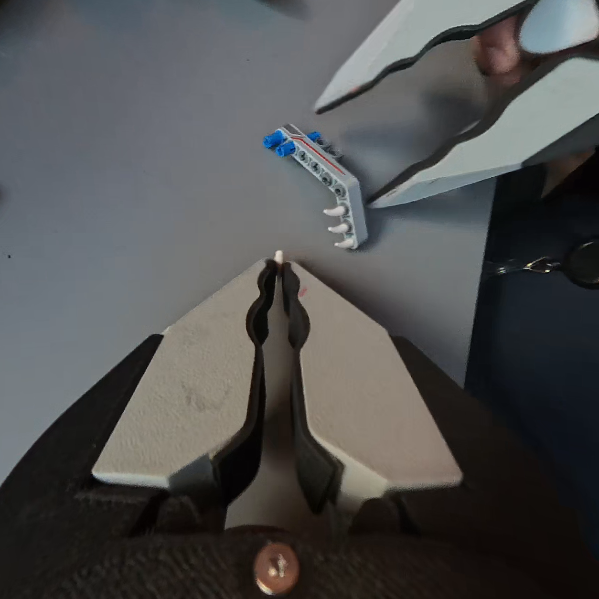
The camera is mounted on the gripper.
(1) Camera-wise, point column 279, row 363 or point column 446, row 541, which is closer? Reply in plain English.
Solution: Point column 446, row 541.
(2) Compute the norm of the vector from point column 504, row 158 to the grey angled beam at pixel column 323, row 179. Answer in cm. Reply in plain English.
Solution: My estimate is 7.6 centimetres.
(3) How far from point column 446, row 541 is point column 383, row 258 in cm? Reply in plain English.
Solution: 14.2 centimetres or so.
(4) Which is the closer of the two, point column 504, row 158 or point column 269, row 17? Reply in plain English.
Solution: Going with point column 504, row 158.
